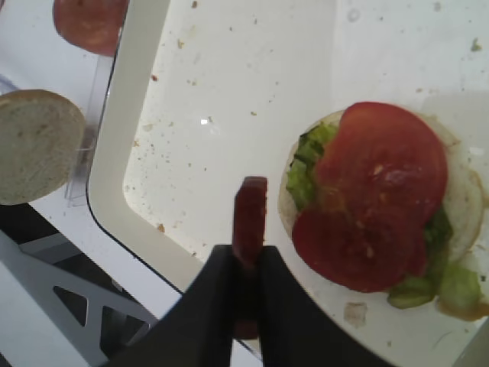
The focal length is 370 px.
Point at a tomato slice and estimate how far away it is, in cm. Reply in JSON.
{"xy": [364, 254], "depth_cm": 16.5}
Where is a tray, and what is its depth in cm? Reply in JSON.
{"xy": [212, 99], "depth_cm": 22.8}
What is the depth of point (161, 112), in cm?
25.1
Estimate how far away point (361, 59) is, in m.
0.18
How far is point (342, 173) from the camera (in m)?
0.16
